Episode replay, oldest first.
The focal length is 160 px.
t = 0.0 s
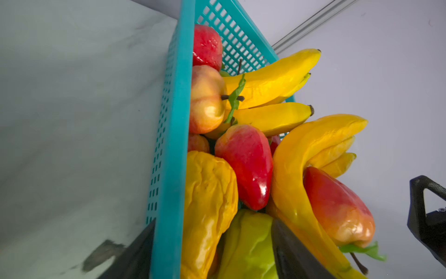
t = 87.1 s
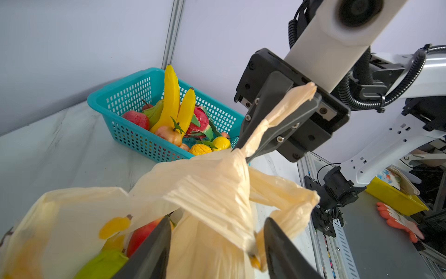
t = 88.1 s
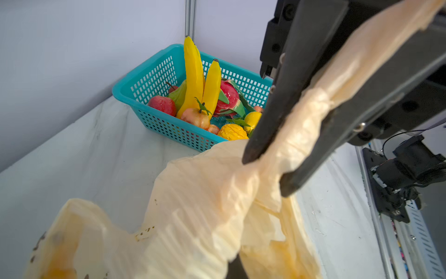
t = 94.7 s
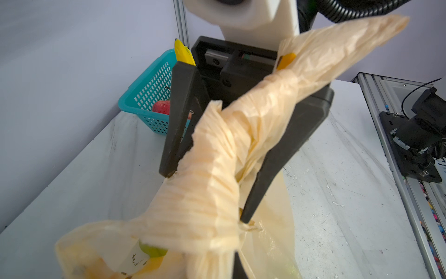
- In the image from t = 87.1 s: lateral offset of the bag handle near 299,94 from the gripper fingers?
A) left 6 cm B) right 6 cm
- B
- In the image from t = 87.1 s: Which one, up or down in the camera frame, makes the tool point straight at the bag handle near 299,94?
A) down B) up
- B
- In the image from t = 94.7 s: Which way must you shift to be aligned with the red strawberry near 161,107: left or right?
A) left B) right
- A
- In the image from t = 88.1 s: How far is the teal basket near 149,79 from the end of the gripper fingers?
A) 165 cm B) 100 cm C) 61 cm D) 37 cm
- D
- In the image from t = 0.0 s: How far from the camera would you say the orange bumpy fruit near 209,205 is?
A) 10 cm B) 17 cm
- A
